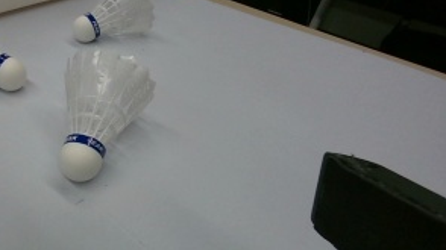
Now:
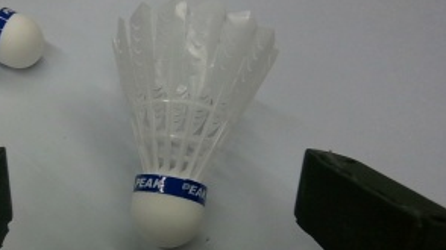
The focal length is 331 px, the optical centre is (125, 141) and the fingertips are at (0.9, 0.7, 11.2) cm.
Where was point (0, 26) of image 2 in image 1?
[0, 62]
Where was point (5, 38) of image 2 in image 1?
[2, 69]
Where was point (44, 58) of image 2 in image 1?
[25, 87]
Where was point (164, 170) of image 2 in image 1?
[81, 132]
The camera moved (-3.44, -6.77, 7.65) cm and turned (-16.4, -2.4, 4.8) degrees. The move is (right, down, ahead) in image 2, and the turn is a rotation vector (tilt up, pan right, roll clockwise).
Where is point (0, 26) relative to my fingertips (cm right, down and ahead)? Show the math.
In image 1: (0, 62)
Lens distortion: small
With the camera's turn undone = (0, 62) rotated by (16.4, 2.4, -4.8) degrees = (-9, -34)
Disparity in y = -34 - 26 = -60 px
Pixels from centre = -34 - 141 = -175 px
Depth = (focal length * move down - pixels from centre * move ahead) / disparity = (331 * (-6.77) - (-175) * 7.65) / (-60) = (-2240.87 - (-1338.75)) / (-60) = -902.12 / (-60) = 15.0 cm
Right of the camera = (x - centre x) * depth / focal length = (0 - 125) * 15.0 / 331 = -5.7 cm
Down from the camera = (y - centre y) * depth / focal length = (26 - 141) * 15.0 / 331 = -5.2 cm
From the fingertips = (right, down, depth) - fingertips = (-5.7, -5.2, 15.0) - (0.9, 0.7, 11.2) = (-6.6, -5.9, 3.8) cm
Would the fingertips close on that exact spot? no
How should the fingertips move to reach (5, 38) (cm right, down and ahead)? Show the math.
In image 1: (2, 69)
Lens distortion: small
With the camera's turn undone = (2, 69) rotated by (16.4, 2.4, -4.8) degrees = (-5, -26)
Disparity in y = -26 - 38 = -64 px
Pixels from centre = -26 - 141 = -167 px
Depth = (focal length * move down - pixels from centre * move ahead) / disparity = (331 * (-6.77) - (-167) * 7.65) / (-64) = (-2240.87 - (-1277.55)) / (-64) = -963.32 / (-64) = 15.1 cm
Right of the camera = (x - centre x) * depth / focal length = (5 - 125) * 15.1 / 331 = -5.5 cm
Down from the camera = (y - centre y) * depth / focal length = (38 - 141) * 15.1 / 331 = -4.7 cm
From the fingertips = (right, down, depth) - fingertips = (-5.5, -4.7, 15.1) - (0.9, 0.7, 11.2) = (-6.4, -5.4, 3.9) cm
Would the fingertips close on that exact spot? no
